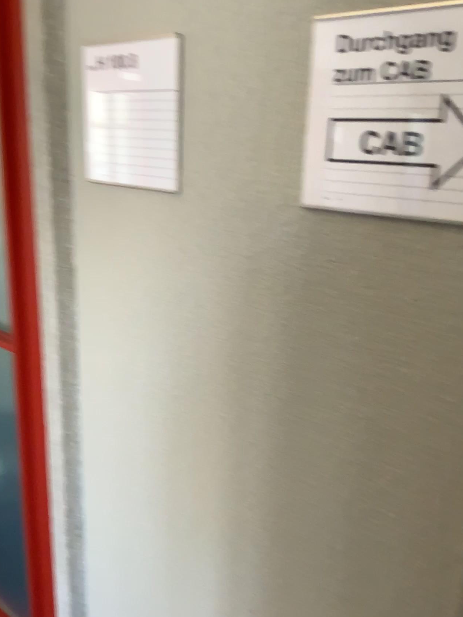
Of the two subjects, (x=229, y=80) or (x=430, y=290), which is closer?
(x=430, y=290)

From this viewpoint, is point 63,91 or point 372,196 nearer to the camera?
point 372,196

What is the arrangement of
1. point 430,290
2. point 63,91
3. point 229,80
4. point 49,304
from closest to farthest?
point 430,290
point 229,80
point 63,91
point 49,304

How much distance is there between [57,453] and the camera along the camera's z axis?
118 cm

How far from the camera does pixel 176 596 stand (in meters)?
1.06

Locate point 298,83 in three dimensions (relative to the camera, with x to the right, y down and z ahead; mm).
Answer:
(80, -271, 705)

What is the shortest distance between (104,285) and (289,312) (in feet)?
1.26

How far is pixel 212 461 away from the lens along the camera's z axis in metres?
0.93

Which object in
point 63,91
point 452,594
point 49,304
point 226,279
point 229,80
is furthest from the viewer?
point 49,304

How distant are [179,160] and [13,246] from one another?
516 mm

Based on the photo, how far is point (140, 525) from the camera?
43.4 inches

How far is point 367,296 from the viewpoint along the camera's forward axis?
694 millimetres

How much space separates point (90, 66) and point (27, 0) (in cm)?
16

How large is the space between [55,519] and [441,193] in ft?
3.35

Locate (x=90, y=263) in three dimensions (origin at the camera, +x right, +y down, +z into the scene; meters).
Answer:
(-0.25, -0.08, 1.03)

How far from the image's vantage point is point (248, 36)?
0.74 m

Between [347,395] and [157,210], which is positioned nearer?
[347,395]

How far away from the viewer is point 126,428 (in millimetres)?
1058

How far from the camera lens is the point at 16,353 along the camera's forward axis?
4.13ft

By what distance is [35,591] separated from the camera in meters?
1.49

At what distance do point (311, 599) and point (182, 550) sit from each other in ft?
0.88

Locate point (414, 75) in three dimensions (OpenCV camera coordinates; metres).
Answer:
(0.19, -0.24, 0.61)

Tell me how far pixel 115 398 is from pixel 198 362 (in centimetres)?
24
